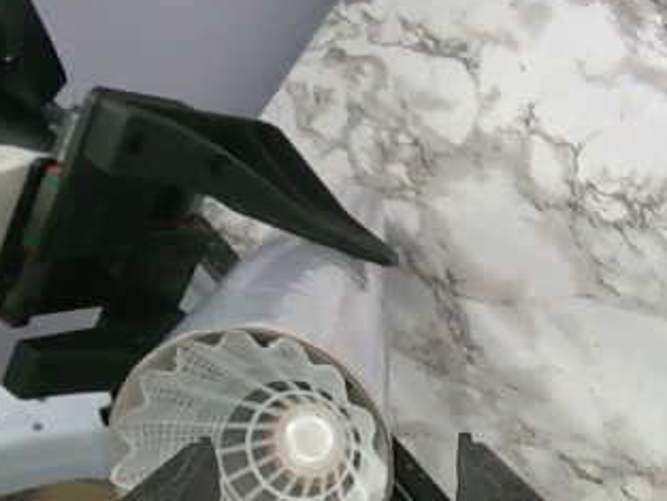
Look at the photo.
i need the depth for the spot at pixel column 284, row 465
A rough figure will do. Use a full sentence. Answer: The distance between the lens and the spot at pixel column 284, row 465 is 203 millimetres.
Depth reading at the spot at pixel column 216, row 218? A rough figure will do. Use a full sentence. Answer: The depth of the spot at pixel column 216, row 218 is 741 millimetres.
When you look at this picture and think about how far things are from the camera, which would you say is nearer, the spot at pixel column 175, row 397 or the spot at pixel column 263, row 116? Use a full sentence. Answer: Of the spot at pixel column 175, row 397 and the spot at pixel column 263, row 116, the camera is closer to the spot at pixel column 175, row 397.
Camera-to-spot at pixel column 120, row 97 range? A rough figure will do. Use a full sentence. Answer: From the lens, the spot at pixel column 120, row 97 is about 271 millimetres away.
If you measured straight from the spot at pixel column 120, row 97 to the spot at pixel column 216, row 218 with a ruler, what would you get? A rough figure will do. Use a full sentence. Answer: The distance separating the spot at pixel column 120, row 97 and the spot at pixel column 216, row 218 is roughly 472 millimetres.
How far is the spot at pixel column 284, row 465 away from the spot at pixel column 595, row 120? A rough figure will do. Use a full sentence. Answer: The actual distance between the spot at pixel column 284, row 465 and the spot at pixel column 595, row 120 is close to 382 millimetres.
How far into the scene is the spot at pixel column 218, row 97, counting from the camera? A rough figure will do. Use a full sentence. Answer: The distance from the camera to the spot at pixel column 218, row 97 is 769 millimetres.
